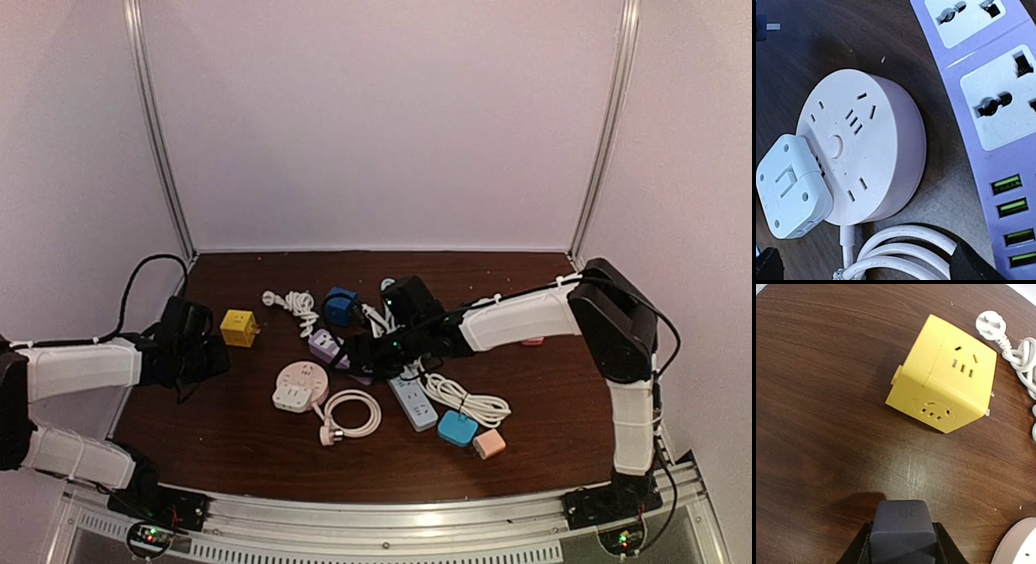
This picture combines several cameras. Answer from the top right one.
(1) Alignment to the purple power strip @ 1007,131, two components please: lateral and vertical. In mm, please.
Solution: 54 to the right, then 47 up
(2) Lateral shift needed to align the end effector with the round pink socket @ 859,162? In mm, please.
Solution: 4 to the left
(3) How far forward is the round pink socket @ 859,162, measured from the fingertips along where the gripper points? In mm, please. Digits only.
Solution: 65
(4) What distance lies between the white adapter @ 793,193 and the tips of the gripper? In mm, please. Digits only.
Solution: 86
